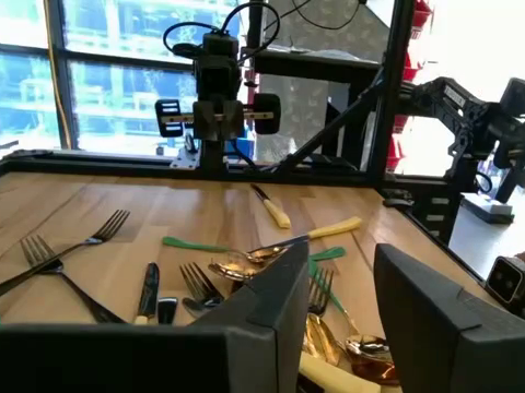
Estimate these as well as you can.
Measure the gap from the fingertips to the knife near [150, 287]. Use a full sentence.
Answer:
The Euclidean distance from the gripper fingertips to the knife near [150, 287] is 340mm.
